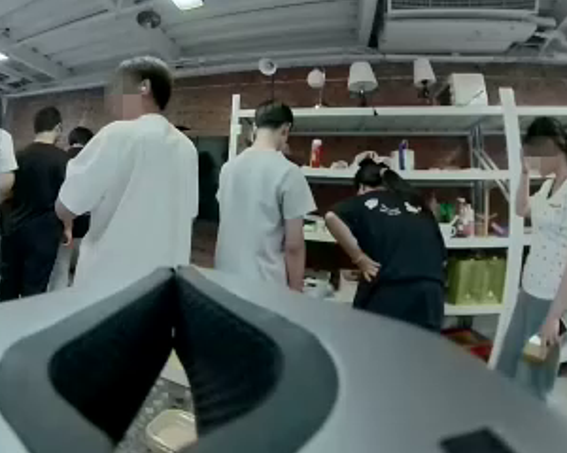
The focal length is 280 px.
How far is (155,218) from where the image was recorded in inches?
32.09

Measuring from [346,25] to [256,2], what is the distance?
35.45 inches

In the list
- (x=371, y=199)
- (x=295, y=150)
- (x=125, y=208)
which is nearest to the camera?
(x=125, y=208)

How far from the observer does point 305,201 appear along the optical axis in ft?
3.736

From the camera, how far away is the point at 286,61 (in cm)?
230.6

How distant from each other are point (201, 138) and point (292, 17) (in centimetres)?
135.6

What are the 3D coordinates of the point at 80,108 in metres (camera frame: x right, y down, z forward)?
(-2.436, -1.344, 2.627)

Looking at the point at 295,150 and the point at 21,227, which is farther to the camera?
the point at 295,150

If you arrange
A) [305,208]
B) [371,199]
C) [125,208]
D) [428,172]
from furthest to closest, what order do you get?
[428,172] → [371,199] → [305,208] → [125,208]

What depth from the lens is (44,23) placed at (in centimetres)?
157.4

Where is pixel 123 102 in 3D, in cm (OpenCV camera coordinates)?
(-52.7, -40.3, 78.5)

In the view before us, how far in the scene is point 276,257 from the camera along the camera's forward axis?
119.3 centimetres

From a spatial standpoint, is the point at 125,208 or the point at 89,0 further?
the point at 89,0

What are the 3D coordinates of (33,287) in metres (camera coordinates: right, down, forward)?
(-1.383, 0.482, 1.292)

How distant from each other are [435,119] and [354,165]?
2.202 ft

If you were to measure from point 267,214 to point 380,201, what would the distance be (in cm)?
52.7

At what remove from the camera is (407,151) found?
6.422 feet

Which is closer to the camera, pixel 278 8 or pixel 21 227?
pixel 21 227

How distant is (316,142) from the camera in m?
1.936

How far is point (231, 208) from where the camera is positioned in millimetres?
1190

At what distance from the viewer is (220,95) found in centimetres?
248.1

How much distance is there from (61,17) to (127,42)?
76.7 cm

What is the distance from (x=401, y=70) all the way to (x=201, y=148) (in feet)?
6.162
